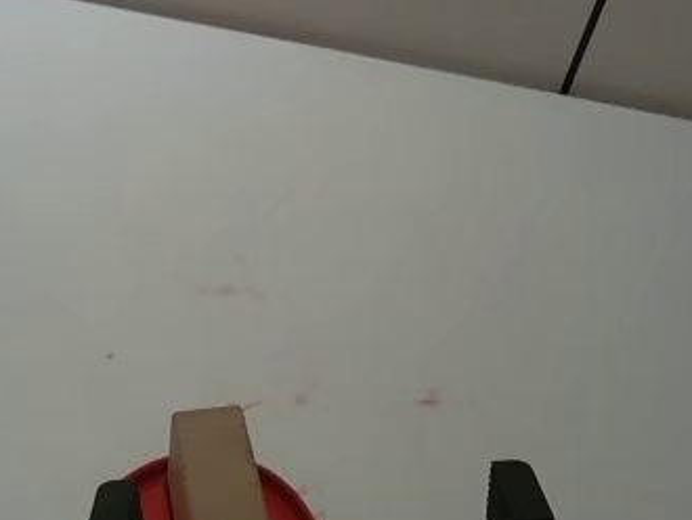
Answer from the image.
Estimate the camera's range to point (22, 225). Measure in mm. 302
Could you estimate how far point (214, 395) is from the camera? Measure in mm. 264
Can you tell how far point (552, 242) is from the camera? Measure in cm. 35.0
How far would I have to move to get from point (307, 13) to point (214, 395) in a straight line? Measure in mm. 240
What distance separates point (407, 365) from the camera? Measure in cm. 28.9
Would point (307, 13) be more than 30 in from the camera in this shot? No
